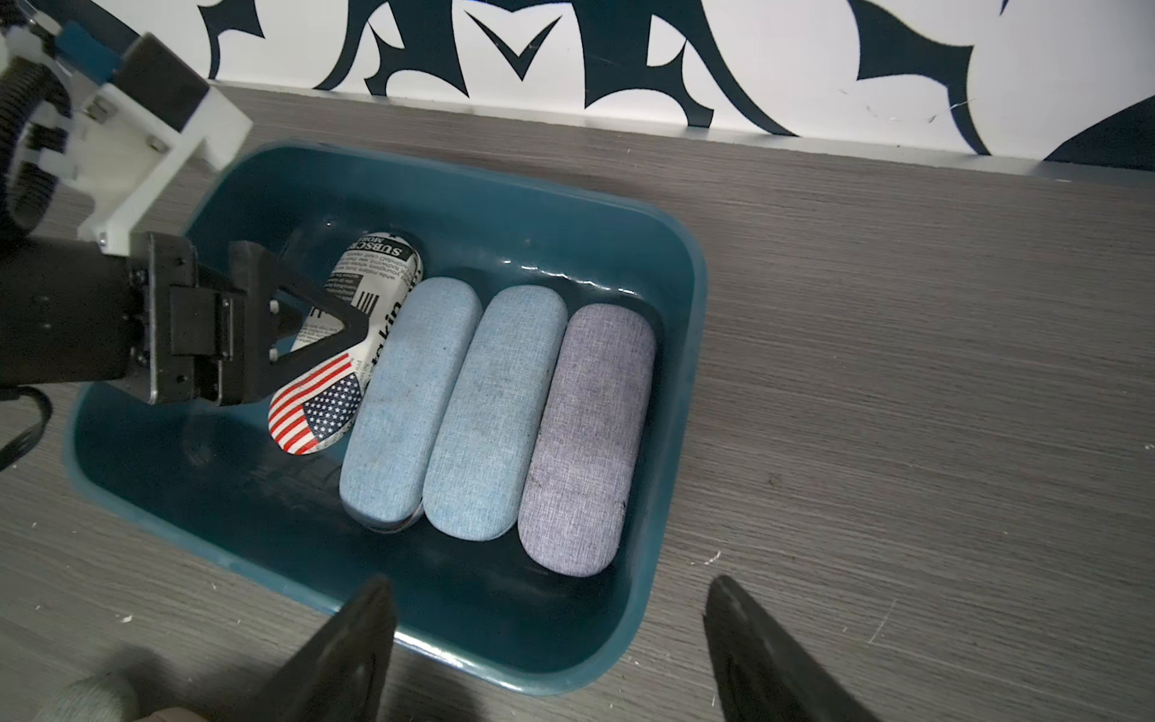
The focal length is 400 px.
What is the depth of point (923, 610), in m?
0.226
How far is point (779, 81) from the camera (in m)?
0.329
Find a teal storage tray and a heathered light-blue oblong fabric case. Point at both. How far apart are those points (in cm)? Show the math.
Teal storage tray: at (186, 467), depth ≈ 27.9 cm
Heathered light-blue oblong fabric case: at (479, 462), depth ≈ 23.1 cm
Difference in the image plane ≈ 21.1 cm
Depth difference = 27.9 - 23.1 = 4.8 cm
Total distance = sqrt(difference in the image plane^2 + depth difference^2) = sqrt(21.1^2 + 4.8^2) = 21.6 cm
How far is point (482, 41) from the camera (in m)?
0.360
